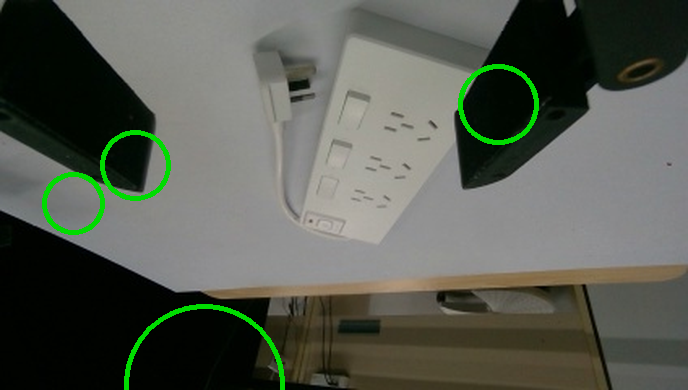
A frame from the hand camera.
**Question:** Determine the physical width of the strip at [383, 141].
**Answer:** 8.3 cm.

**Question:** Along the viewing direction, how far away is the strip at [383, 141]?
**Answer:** 23.9 cm.

